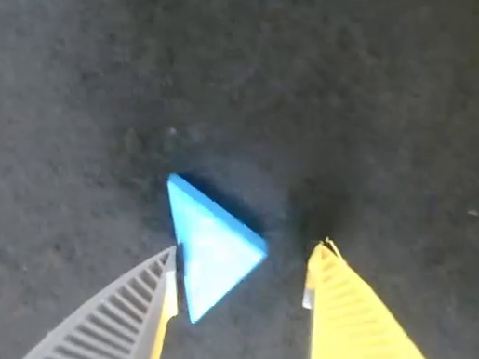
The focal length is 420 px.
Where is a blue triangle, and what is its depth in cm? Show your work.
Position in the image: (214, 246)
Opposite edges: (182, 247), (258, 235)
Span in the image = √((258 − 182)² + (247 − 235)²) = 77 px
Physical span ≈ 2.2 cm
Distance from the camera = focal length × physical span ÷ span in the image = 420 × 2.2 ÷ 77 = 12.0 cm
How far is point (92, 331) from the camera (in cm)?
9.2
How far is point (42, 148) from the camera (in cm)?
11.4
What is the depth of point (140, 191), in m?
0.119
